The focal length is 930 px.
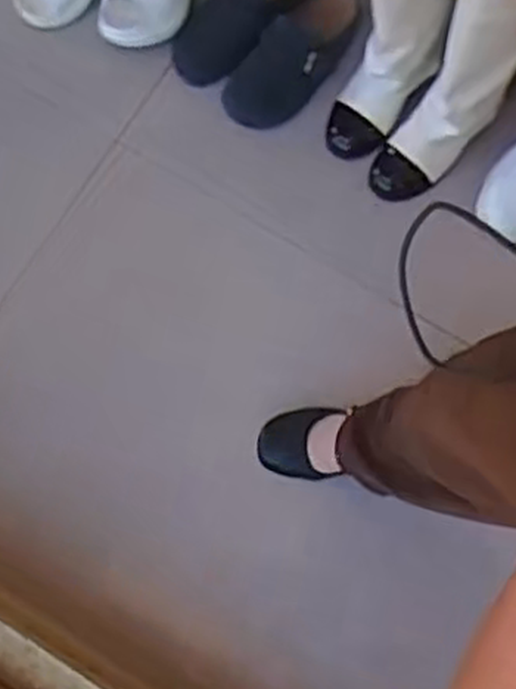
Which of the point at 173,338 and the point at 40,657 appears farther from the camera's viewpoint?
the point at 173,338

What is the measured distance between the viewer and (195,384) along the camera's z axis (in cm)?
131.9

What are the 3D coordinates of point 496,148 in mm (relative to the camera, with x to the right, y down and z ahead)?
(334, -273, 1328)

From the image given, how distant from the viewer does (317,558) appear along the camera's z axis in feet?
4.237

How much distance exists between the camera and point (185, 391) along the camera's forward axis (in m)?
1.319

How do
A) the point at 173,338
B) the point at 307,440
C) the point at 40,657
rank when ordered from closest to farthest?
the point at 40,657
the point at 307,440
the point at 173,338

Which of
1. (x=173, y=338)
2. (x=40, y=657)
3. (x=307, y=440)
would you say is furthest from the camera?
(x=173, y=338)

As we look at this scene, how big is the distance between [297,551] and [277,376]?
24.7 centimetres

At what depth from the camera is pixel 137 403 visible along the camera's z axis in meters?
1.309

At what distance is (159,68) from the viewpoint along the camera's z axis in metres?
1.372

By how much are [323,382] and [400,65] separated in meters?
0.439

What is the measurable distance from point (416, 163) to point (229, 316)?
0.338 metres

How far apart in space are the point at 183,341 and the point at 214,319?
0.054m

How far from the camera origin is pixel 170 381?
131.2 centimetres

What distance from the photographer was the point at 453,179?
1.328 m

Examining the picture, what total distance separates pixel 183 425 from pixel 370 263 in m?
0.348

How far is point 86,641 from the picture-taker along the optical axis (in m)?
1.073

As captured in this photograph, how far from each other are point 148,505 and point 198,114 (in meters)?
0.546

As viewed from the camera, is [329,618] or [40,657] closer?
[40,657]

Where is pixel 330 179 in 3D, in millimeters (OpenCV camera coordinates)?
(100, -226, 1299)

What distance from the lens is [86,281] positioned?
128.1cm

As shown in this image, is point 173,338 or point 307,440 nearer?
point 307,440

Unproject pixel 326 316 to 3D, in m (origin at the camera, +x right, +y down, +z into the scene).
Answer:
(0.096, -0.037, 1.313)
